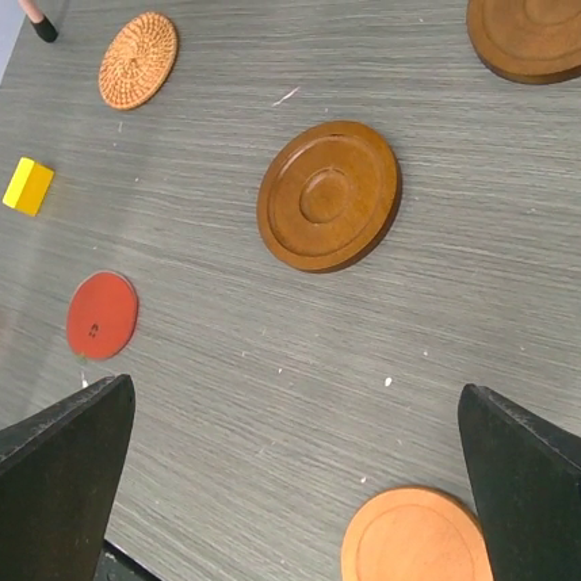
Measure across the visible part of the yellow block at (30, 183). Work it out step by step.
Real size ≈ 5.1 cm
Edges: (18, 210), (39, 163)
Size in the image = √((39 − 18)² + (210 − 163)²) = 51 px
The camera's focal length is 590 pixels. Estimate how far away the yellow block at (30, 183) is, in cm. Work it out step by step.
Distance from the camera = focal length × real size / size in the image = 590 × 5.1 / 51 = 59.0 cm
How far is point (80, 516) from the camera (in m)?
0.116
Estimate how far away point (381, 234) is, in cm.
38.3
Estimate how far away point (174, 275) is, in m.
0.477
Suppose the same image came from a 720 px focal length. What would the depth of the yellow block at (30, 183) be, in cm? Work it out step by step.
Distance from the camera = focal length × real size / size in the image = 720 × 5.1 / 51 = 72.0 cm
